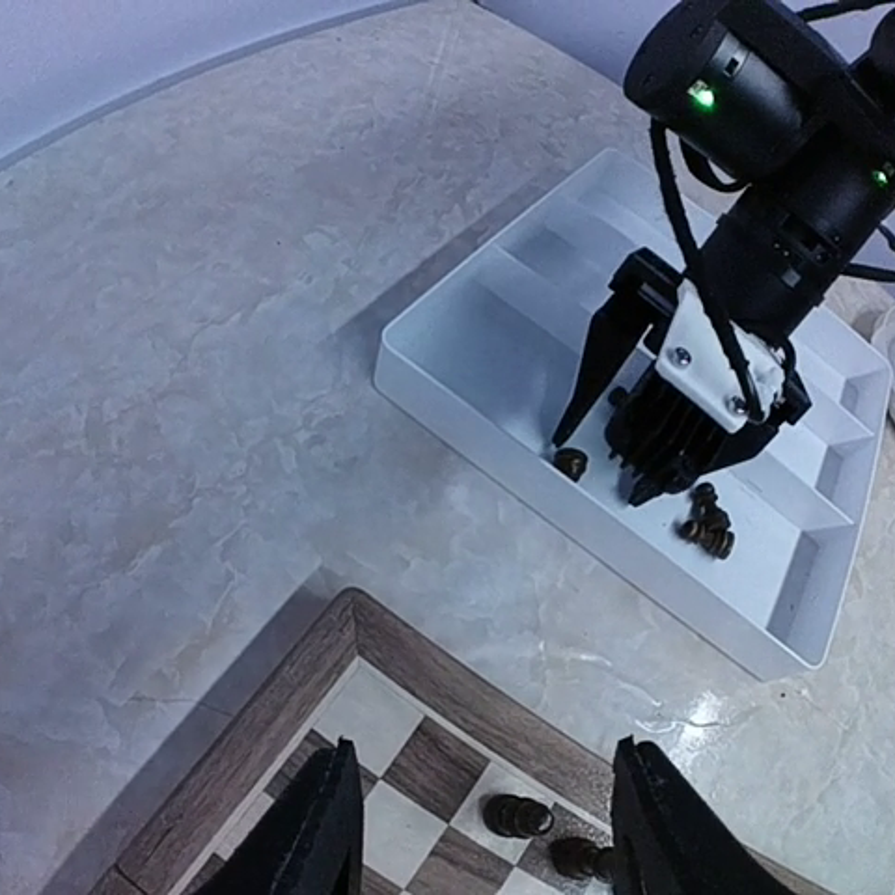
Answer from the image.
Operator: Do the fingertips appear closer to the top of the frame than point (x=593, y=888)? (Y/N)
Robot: Y.
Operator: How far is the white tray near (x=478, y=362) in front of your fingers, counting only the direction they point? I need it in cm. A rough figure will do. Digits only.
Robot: 27
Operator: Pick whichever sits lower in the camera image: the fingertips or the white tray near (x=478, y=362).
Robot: The fingertips.
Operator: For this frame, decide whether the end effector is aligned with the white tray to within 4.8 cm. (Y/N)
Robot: Y.
